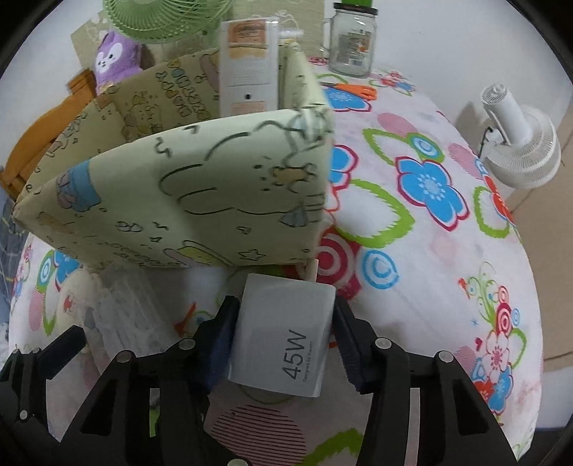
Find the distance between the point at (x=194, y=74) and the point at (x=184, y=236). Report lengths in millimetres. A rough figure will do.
152 millimetres.

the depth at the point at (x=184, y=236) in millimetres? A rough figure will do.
92 millimetres.

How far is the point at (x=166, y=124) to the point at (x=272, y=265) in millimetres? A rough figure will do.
176 millimetres.

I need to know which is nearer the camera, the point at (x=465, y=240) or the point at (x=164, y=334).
The point at (x=164, y=334).

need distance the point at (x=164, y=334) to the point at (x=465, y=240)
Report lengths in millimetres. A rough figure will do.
233 millimetres.

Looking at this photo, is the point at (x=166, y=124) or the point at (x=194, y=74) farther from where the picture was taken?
The point at (x=166, y=124).

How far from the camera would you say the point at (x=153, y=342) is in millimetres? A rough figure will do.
110 millimetres.

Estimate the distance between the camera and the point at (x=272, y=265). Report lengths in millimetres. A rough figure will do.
136 millimetres.

